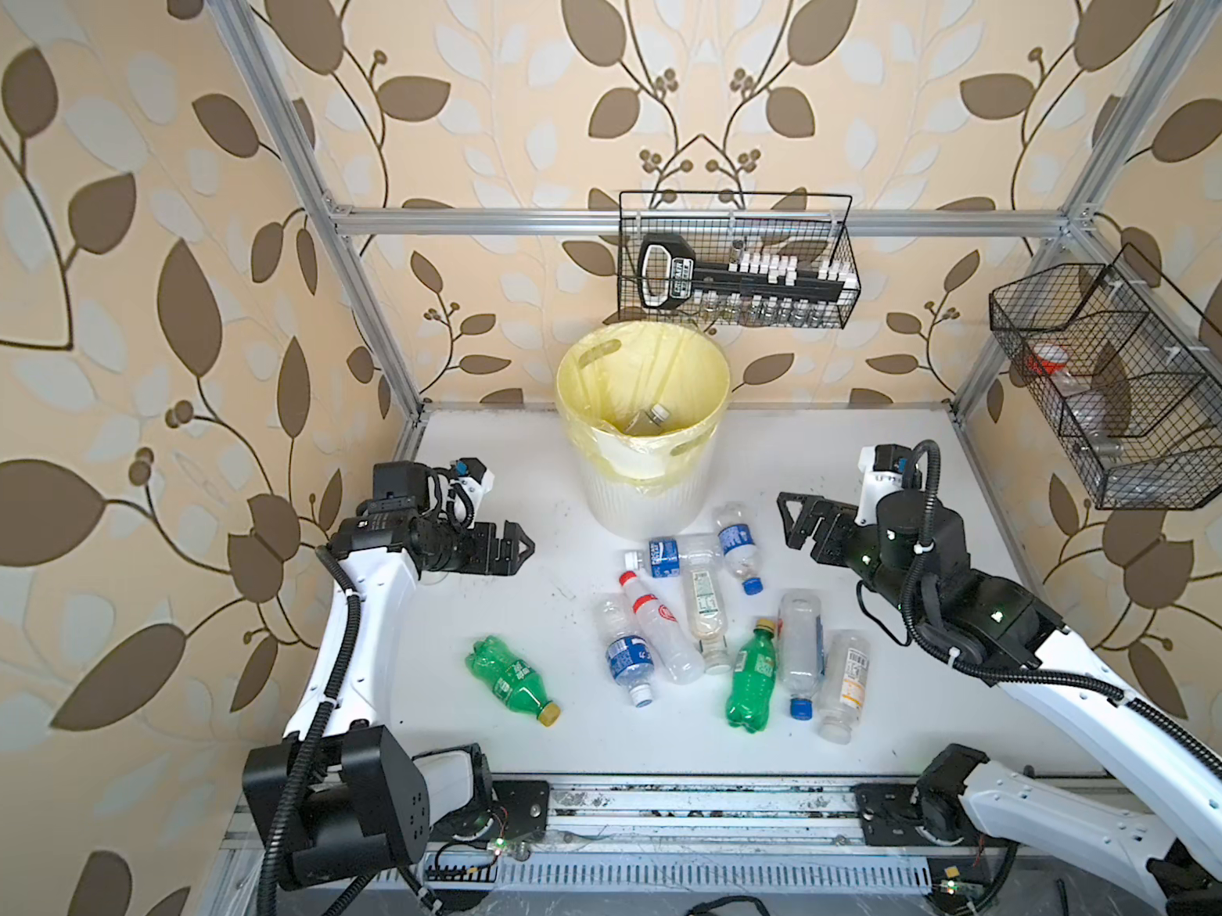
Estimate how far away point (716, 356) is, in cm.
89.6
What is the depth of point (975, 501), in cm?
108.2
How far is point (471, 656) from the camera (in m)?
0.85
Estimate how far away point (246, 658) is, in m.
0.78
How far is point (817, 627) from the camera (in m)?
0.89
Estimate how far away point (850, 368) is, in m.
1.18
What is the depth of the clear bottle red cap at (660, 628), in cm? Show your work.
Physical size ≈ 20.7 cm
Opposite edges: (630, 570), (690, 685)
Size in pixels = sqrt((690 - 630)^2 + (685 - 570)^2) = 130 px
Focal length ≈ 580 px
Distance = focal length * physical size / size in pixels = 580 * 20.7 / 130 = 92.4 cm
